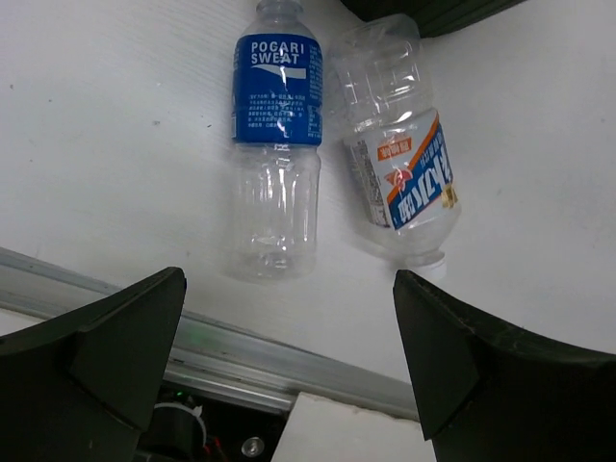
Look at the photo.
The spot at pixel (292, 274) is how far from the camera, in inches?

13 in

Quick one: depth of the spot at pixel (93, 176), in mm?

285 mm

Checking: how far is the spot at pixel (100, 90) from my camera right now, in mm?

275 mm

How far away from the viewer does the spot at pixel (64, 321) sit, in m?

0.09 m

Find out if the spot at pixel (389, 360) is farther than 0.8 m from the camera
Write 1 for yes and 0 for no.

0

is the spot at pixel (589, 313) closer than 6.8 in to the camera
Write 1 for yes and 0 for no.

0

